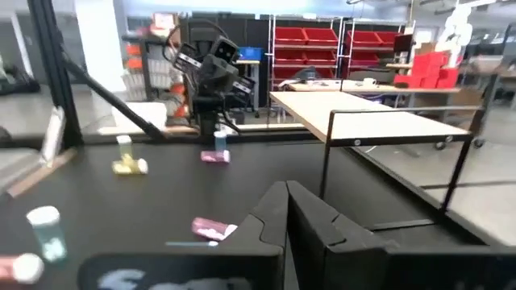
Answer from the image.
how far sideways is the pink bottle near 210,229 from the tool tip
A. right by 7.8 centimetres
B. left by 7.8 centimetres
B
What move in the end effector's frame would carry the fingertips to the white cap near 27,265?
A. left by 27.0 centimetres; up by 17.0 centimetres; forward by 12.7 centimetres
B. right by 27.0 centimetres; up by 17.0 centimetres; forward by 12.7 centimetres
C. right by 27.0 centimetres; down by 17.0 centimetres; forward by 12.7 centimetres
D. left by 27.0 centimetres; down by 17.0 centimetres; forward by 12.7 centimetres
D
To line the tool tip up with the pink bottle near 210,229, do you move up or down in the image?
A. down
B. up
A
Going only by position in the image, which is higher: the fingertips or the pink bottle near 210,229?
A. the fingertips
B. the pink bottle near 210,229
A
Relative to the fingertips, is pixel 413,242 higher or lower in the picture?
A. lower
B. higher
A
